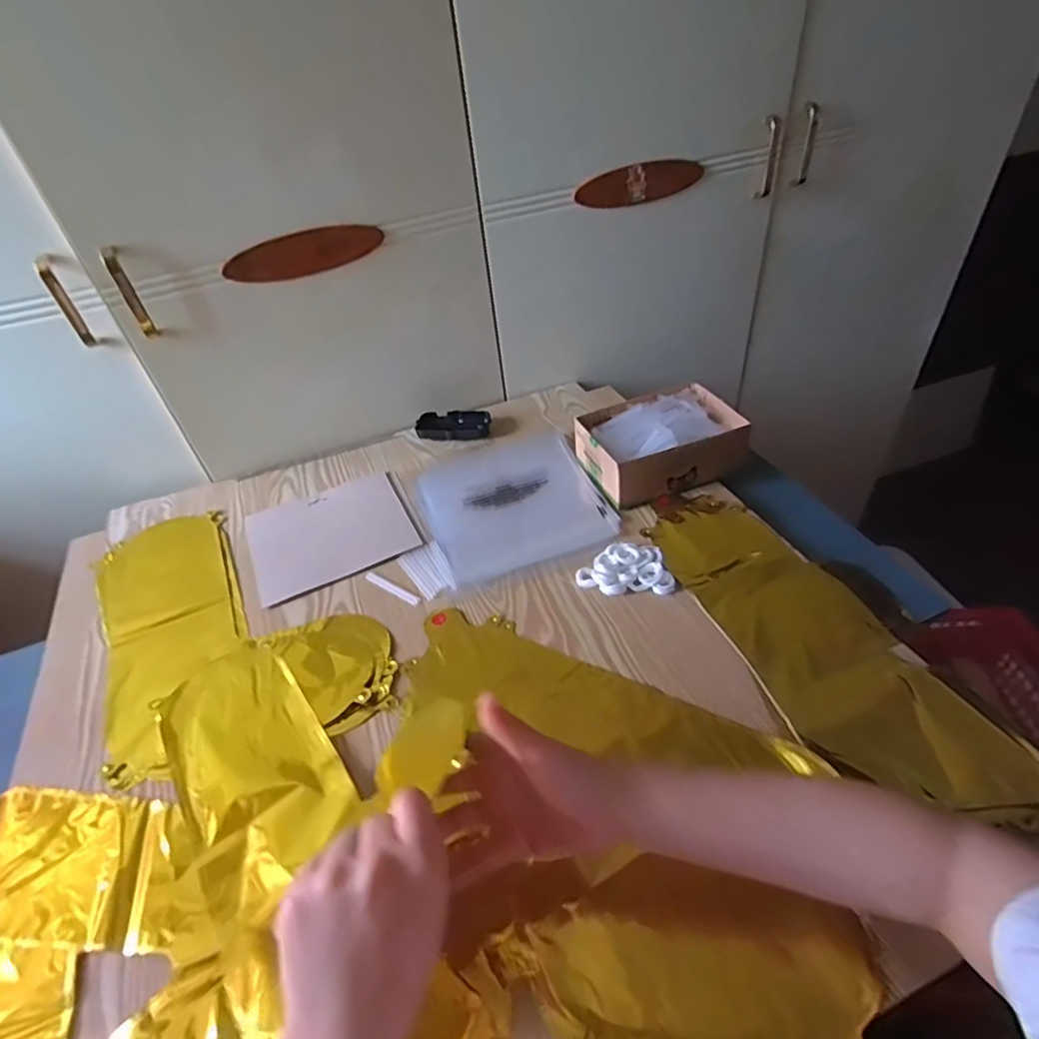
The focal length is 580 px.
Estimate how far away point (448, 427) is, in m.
0.844
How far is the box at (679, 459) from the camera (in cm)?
73.2
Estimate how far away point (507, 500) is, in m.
0.736
